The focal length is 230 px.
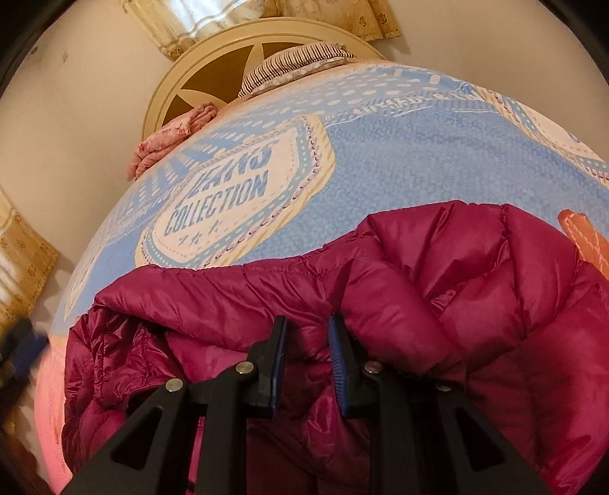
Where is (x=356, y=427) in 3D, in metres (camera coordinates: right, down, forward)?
(0.020, 0.070, 0.077)

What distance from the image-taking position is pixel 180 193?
1.161 feet

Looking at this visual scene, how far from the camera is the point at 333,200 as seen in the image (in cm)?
17.8

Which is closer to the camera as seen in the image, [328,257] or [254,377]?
[254,377]

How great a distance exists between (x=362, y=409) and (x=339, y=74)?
0.84 meters

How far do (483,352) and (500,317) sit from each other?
0.57 inches

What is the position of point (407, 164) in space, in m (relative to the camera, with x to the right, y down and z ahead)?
(0.085, -0.080, 0.172)

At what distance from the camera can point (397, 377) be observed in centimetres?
6.6

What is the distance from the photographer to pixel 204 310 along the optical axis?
12.4cm

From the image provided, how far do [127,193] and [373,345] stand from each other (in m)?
1.22

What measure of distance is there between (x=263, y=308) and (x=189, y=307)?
4.9 centimetres

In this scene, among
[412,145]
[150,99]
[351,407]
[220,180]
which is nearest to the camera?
[351,407]

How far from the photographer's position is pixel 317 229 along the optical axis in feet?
0.54

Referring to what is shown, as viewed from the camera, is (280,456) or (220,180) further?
(220,180)

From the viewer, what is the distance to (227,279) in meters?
0.13

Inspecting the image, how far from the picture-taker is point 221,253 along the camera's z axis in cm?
19.3

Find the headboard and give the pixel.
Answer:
(213, 65)

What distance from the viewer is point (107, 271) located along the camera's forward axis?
318 mm

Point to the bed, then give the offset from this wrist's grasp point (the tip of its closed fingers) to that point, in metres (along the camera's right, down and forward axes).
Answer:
(400, 160), offset (0.080, -0.122, 0.049)
